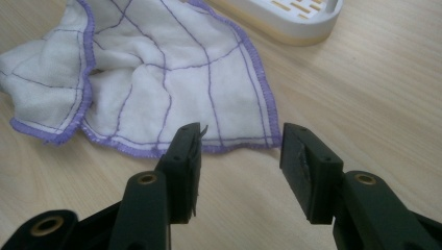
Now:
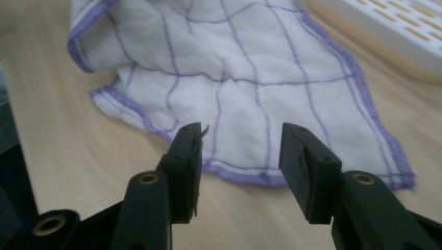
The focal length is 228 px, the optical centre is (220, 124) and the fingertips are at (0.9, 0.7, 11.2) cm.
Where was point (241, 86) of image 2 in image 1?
[149, 70]
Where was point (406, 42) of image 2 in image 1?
[271, 13]
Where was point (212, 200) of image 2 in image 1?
[103, 172]
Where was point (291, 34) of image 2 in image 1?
[183, 21]
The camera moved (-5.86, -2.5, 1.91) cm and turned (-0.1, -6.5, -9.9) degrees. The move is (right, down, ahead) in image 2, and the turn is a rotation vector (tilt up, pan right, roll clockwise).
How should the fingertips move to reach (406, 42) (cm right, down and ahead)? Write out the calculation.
Match in image 1: (271, 13)
Lens distortion: small
Without the rotation = (271, 13) rotated by (0.1, 6.5, 9.9) degrees = (318, 21)
Disparity in x = 318 - 406 = -88 px
Pixels from centre = 318 - 220 = 98 px
Depth = (focal length * move right - pixels from centre * move ahead) / disparity = (228 * (-5.86) - 98 * 1.91) / (-88) = (-1336.08 - 187.18) / (-88) = -1523.26 / (-88) = 17.3 cm
Right of the camera: about 14.2 cm
Down from the camera: about -6.4 cm
From the fingertips = (right, down, depth) - fingertips = (14.2, -6.4, 17.3) - (0.9, 0.7, 11.2) = (13.3, -7.1, 6.1) cm
Would the fingertips close on that exact spot? no
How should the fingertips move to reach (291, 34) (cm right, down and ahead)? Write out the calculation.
Match in image 1: (183, 21)
Lens distortion: small
Without the rotation = (183, 21) rotated by (0.1, 6.5, 9.9) degrees = (227, 19)
Disparity in x = 227 - 291 = -64 px
Pixels from centre = 227 - 220 = 7 px
Depth = (focal length * move right - pixels from centre * move ahead) / disparity = (228 * (-5.86) - 7 * 1.91) / (-64) = (-1336.08 - 13.37) / (-64) = -1349.45 / (-64) = 21.1 cm
Right of the camera = (x - centre x) * depth / focal length = (291 - 220) * 21.1 / 228 = 6.6 cm
Down from the camera = (y - centre y) * depth / focal length = (34 - 124) * 21.1 / 228 = -8.3 cm
From the fingertips = (right, down, depth) - fingertips = (6.6, -8.3, 21.1) - (0.9, 0.7, 11.2) = (5.7, -9.0, 9.9) cm
Would the fingertips close on that exact spot? no
